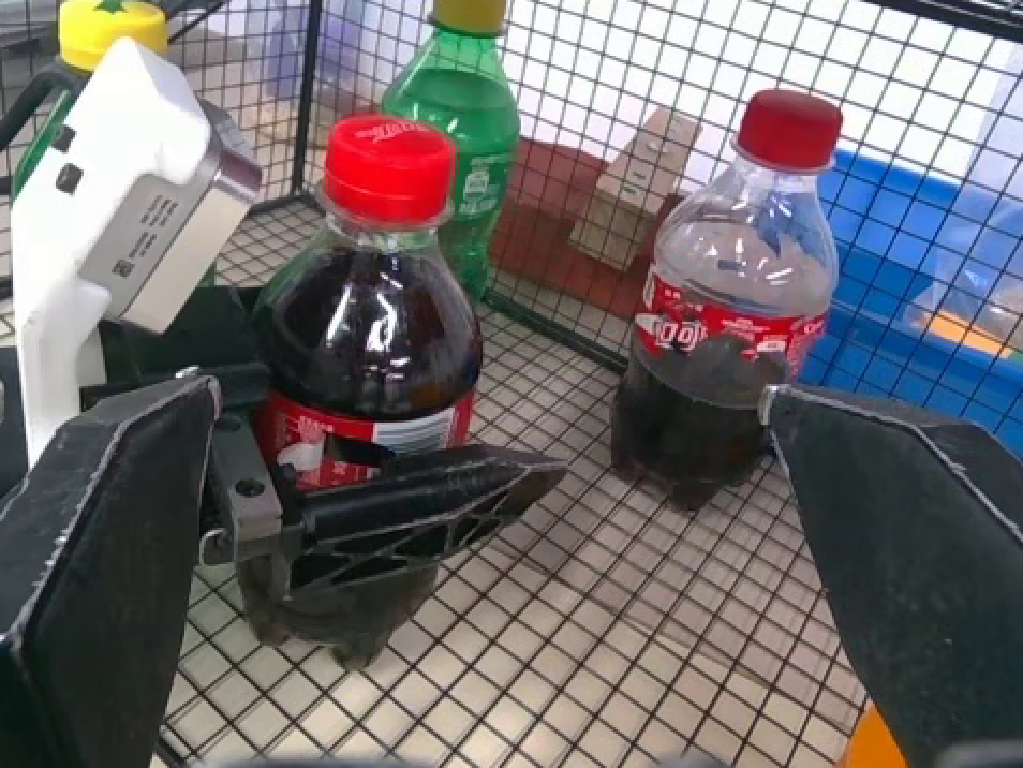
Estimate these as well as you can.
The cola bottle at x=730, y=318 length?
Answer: 15.8 cm.
